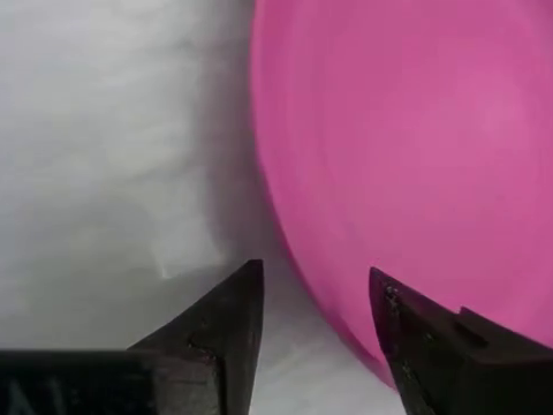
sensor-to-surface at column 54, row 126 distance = 10.2 cm.
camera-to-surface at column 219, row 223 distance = 11.8 cm.
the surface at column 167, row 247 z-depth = 11.0 cm.
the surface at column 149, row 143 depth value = 11.2 cm.
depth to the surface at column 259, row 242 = 12.3 cm.
